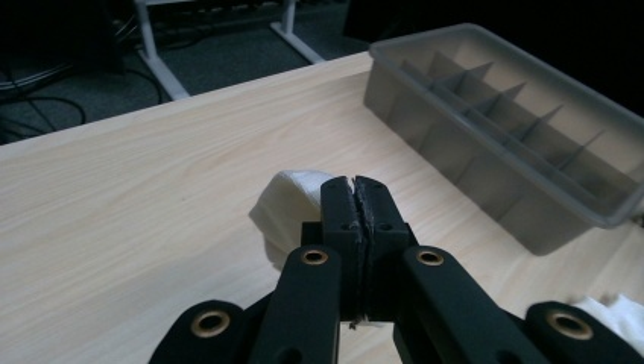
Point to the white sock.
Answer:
[293,200]

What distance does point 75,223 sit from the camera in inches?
10.67

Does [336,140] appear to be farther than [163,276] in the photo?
Yes

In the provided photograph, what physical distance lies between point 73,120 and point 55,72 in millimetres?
305

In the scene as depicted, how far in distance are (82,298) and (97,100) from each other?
1343 mm

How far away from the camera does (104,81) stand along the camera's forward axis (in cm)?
137.5

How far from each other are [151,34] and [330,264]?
1609 millimetres

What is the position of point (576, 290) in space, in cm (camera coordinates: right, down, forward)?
(24.5, 10.5, 31.2)

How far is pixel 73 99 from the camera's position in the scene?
1281 mm

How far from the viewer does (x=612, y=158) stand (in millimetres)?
422

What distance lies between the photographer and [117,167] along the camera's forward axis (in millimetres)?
314

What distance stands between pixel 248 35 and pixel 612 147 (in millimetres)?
1747

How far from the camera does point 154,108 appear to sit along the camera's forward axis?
0.38m

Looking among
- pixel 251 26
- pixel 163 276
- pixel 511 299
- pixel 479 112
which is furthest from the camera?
pixel 251 26

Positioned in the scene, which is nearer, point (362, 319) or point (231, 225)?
point (362, 319)

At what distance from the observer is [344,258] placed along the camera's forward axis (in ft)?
0.27

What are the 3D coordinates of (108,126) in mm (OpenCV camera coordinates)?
(-224, -58, 346)

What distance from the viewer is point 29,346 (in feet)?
0.70
